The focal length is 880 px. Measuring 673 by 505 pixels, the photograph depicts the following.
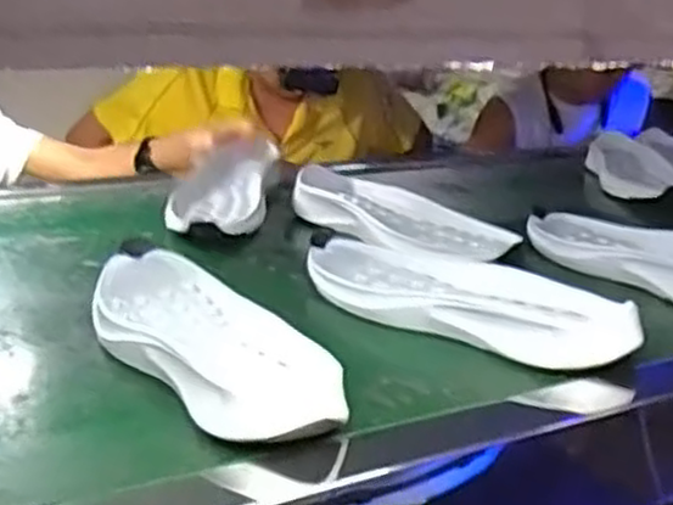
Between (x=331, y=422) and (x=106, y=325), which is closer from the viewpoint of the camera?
(x=331, y=422)

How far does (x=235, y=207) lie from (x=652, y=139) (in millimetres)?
819

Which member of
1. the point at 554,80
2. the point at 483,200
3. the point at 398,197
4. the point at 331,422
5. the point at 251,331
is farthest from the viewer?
the point at 554,80

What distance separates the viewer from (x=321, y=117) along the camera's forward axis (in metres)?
1.789

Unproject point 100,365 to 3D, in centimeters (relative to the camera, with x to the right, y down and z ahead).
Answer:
(-16.2, 7.8, 60.2)

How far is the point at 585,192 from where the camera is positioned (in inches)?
52.42

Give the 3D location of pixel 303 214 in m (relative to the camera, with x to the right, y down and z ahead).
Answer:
(-0.036, -0.041, 0.964)

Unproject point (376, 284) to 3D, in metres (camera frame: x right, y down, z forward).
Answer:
(0.035, 0.027, 0.757)

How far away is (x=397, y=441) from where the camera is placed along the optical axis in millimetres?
526

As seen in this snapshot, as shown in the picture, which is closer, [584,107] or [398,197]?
[398,197]

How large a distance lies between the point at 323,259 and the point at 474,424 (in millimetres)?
274

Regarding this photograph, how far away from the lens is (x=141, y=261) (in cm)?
72.3

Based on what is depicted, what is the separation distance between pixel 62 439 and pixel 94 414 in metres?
0.032

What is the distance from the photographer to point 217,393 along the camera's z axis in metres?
0.501

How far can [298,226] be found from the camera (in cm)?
98.0

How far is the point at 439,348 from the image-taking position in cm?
67.6

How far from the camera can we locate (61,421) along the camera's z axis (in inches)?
20.60

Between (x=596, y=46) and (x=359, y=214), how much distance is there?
0.700 m

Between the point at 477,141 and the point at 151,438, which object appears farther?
the point at 477,141

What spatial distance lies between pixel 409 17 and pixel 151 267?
0.558 metres

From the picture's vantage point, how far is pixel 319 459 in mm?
507

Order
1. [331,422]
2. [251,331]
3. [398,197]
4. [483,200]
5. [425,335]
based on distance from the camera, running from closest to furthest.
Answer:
1. [331,422]
2. [251,331]
3. [425,335]
4. [398,197]
5. [483,200]

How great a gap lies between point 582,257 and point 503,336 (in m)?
0.256
